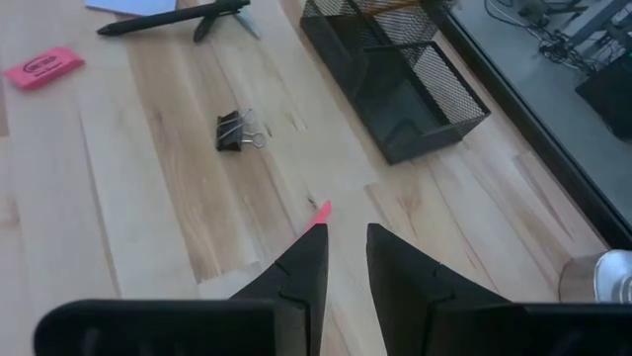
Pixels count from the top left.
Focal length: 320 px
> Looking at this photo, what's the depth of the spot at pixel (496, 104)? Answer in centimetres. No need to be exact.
Roughly 41 centimetres
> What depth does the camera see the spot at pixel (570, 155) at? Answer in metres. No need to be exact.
Roughly 0.37 metres
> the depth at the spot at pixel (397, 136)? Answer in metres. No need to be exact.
Roughly 0.29 metres
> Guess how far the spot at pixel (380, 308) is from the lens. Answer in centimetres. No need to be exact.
Roughly 9 centimetres
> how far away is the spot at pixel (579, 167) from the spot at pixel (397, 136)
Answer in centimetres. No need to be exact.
Roughly 24 centimetres
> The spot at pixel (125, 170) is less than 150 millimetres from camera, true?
No
